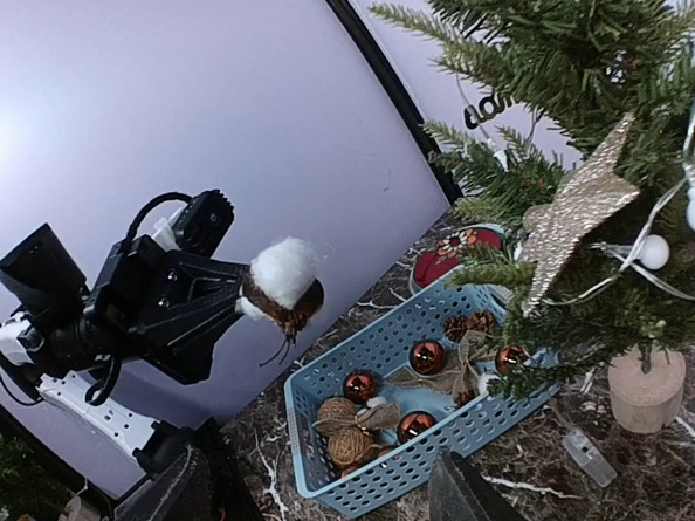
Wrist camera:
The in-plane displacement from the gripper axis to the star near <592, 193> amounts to 0.104 m right and 0.060 m up.
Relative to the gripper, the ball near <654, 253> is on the right.
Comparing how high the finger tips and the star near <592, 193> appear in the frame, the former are lower.
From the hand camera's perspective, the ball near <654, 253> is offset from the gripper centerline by 0.037 m up.
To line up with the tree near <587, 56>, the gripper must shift right.
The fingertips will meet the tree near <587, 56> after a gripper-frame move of 0.119 m right, 0.116 m up and 0.099 m forward.
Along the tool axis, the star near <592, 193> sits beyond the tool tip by 0.065 m.
